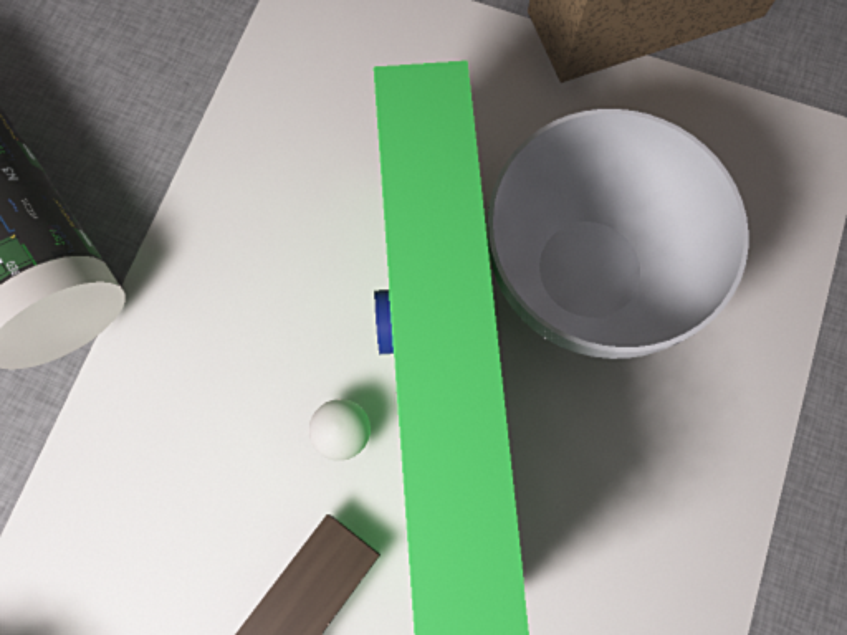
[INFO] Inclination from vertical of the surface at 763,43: 90°
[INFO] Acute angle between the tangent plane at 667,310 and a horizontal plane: 53°
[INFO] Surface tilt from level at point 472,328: 0°
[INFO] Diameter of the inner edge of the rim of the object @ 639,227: 108 millimeters
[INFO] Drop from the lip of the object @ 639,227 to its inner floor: 58 millimeters
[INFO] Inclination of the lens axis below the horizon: 75°
